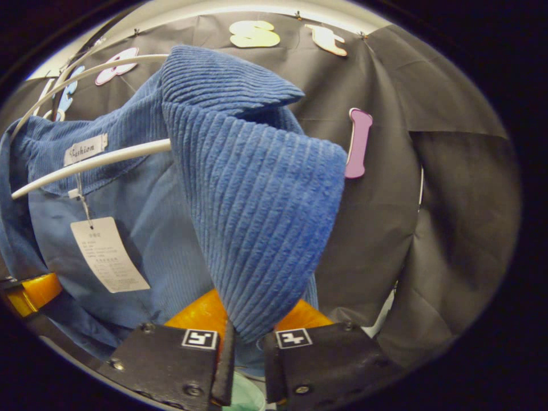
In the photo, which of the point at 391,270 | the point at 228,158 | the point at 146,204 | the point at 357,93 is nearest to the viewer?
the point at 228,158

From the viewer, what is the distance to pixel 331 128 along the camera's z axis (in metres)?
0.520

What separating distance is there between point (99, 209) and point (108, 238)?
0.029 m

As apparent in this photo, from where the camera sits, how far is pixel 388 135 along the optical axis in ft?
1.808

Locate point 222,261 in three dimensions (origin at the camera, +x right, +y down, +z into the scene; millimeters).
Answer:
(-22, 28, 74)

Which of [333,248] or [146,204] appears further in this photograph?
[333,248]

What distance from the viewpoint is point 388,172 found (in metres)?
0.585

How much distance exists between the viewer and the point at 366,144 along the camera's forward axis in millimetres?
560

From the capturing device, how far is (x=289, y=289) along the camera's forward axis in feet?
0.215

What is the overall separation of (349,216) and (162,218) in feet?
2.016

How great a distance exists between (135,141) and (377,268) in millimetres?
891

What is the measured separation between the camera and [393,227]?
0.633 meters

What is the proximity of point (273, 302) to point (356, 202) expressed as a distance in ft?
2.031

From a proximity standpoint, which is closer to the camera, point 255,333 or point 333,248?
point 255,333

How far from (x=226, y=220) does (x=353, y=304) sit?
97.2 centimetres

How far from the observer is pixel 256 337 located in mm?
72

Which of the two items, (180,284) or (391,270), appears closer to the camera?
(180,284)

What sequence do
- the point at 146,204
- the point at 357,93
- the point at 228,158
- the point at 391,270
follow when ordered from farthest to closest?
the point at 391,270 > the point at 357,93 > the point at 146,204 > the point at 228,158

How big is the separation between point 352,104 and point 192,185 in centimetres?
67.3

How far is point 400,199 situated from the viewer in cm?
60.4

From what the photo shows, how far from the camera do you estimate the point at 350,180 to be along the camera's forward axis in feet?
1.925

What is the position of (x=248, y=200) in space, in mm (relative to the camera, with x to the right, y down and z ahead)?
(-8, -2, 60)

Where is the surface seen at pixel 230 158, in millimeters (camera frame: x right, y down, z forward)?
(-14, -18, 60)
